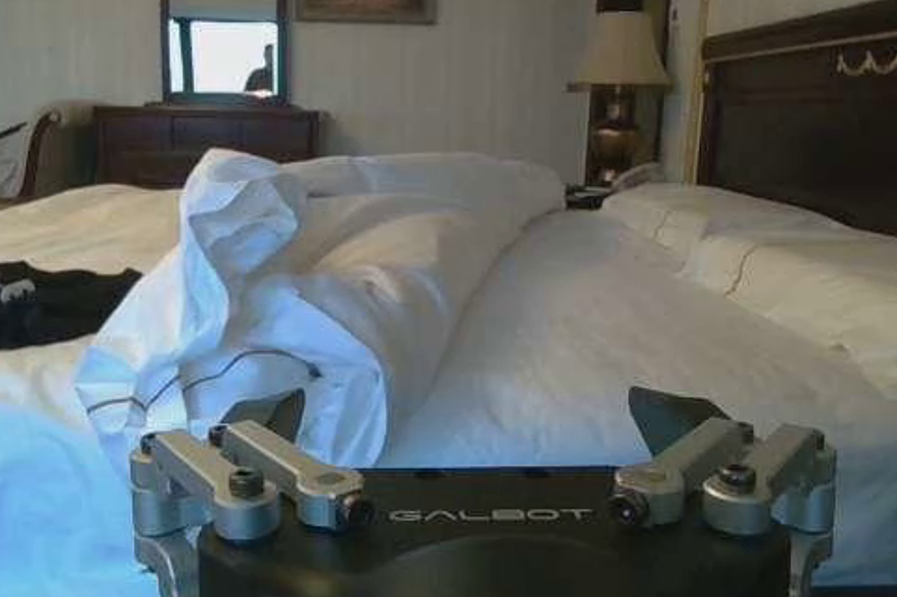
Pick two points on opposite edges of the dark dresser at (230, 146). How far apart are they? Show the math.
Physical size: about 113.7 cm
Opposite edges: (96, 146), (316, 146)
Size in pixels = 316 - 96 = 220 px
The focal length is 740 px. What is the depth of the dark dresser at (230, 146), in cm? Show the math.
Depth = focal length * physical size / size in pixels = 740 * 113.7 / 220 = 382.4 cm
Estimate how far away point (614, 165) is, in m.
3.099
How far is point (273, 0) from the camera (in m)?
4.142
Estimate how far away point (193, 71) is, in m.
4.189
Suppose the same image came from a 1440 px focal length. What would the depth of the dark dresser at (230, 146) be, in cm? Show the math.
Depth = focal length * physical size / size in pixels = 1440 * 113.7 / 220 = 744.2 cm
